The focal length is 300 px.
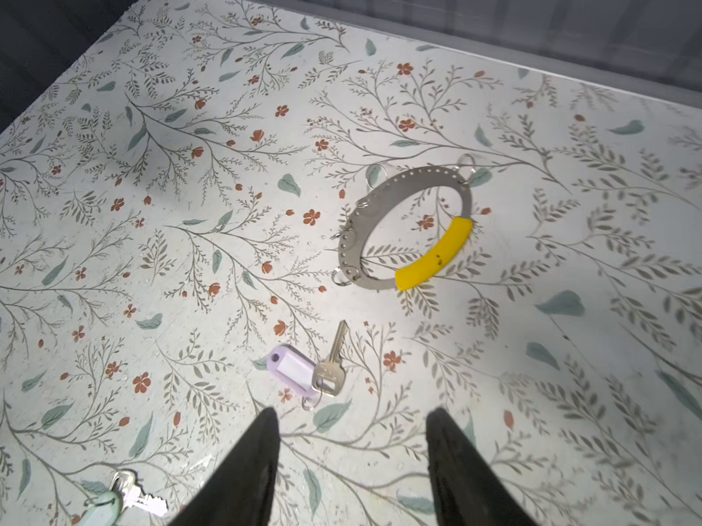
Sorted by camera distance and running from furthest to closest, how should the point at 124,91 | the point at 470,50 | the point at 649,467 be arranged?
the point at 124,91
the point at 470,50
the point at 649,467

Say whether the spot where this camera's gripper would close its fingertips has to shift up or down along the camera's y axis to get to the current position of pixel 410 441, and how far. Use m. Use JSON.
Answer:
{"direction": "down", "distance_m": 0.068}

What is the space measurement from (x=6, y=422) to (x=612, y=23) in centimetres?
65.6

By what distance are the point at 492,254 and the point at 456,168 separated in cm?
8.5

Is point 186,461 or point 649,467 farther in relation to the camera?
point 186,461

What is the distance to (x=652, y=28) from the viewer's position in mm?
257

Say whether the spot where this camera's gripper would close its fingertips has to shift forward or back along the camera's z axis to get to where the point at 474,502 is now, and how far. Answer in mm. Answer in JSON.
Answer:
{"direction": "back", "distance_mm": 26}

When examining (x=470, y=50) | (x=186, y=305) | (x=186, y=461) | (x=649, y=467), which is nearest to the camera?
(x=649, y=467)

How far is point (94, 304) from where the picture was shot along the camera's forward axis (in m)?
0.298

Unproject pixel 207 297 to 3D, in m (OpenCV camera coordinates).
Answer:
(-0.133, 0.030, 0.277)

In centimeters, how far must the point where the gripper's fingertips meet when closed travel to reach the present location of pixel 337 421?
14.0

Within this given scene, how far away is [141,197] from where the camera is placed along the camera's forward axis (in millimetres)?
336

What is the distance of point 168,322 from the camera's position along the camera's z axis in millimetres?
276

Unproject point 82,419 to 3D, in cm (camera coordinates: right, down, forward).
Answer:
(-23.1, 12.6, 26.0)

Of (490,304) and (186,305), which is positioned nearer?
(490,304)

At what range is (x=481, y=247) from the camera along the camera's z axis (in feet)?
0.799

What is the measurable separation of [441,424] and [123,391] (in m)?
0.286

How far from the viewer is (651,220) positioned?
0.224 metres

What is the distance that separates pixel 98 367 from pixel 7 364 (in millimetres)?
107

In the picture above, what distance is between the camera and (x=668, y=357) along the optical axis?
19.5 cm

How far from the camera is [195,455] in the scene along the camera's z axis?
232mm

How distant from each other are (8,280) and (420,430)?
45.6 centimetres

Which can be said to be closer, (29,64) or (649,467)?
(649,467)

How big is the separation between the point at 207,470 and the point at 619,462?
279 millimetres

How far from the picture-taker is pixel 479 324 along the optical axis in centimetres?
22.4

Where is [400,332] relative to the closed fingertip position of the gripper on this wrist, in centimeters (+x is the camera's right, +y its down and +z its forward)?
(3.9, 0.2, 13.8)

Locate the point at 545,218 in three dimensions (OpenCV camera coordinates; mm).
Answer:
(161, -34, 241)
